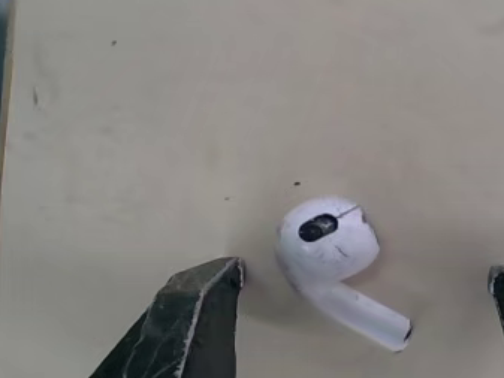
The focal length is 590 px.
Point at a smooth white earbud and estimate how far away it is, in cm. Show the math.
Location: (326, 239)
Endpoints: (308, 201), (360, 332)
Size in the image = √((360 − 308)² + (332 − 201)²) = 141 px
Physical size ≈ 2.7 cm
Depth = focal length × physical size ÷ size in the image = 590 × 2.7 ÷ 141 = 11.3 cm
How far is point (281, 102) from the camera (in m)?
0.11
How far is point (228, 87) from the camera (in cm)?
10.5
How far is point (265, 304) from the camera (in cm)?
11.4
